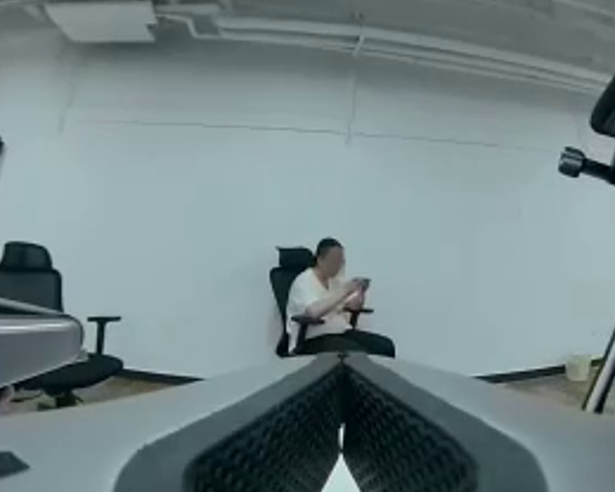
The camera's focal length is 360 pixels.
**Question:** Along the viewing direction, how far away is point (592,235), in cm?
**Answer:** Looks like 287.8 centimetres.

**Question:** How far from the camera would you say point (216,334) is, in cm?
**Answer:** About 275.2 centimetres from the camera.

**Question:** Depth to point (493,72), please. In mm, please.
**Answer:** 2516 millimetres or so.

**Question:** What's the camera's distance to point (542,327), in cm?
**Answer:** I'd say 286.2 centimetres.

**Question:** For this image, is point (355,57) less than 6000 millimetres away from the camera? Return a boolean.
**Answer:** True

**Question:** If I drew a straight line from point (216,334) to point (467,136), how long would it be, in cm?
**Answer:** approx 266.6 centimetres

